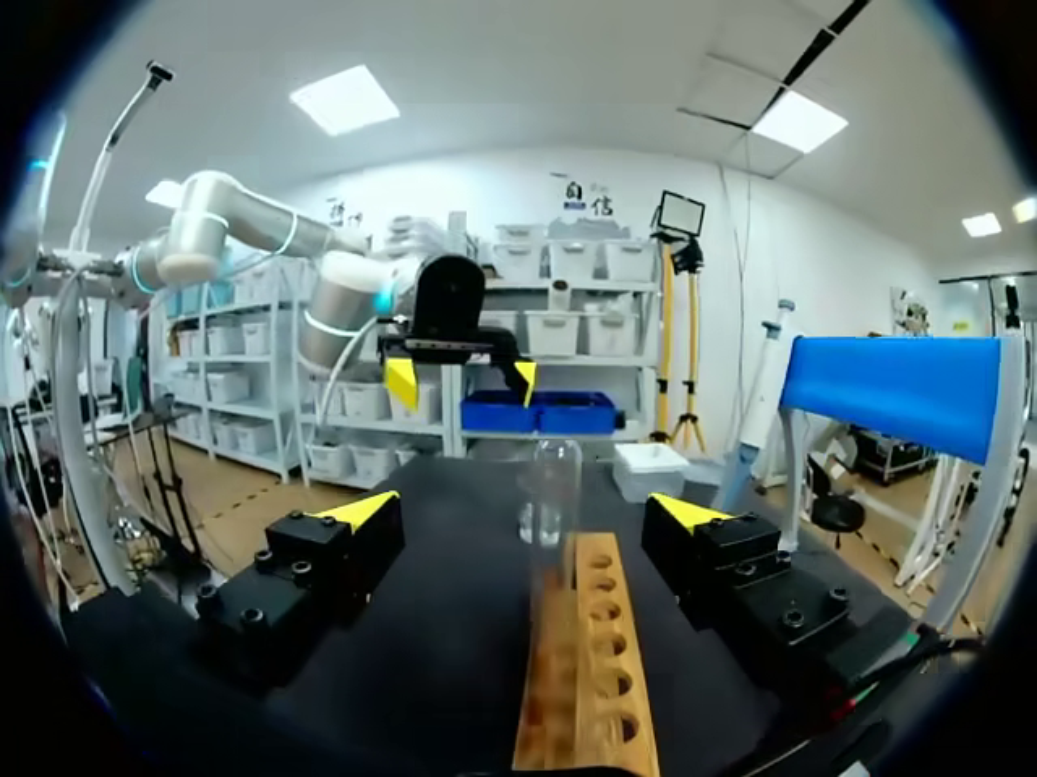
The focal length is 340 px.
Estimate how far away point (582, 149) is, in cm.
222.1
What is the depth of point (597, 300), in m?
2.151
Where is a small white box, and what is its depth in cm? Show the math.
Position in the image: (553, 331)
Opposite edges: (529, 333), (577, 333)
Apparent size = 577 − 529 = 48 px
Physical size ≈ 25.3 cm
Depth = focal length × physical size ÷ apparent size = 340 × 25.3 ÷ 48 = 179.2 cm
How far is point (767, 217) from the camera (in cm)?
213.4
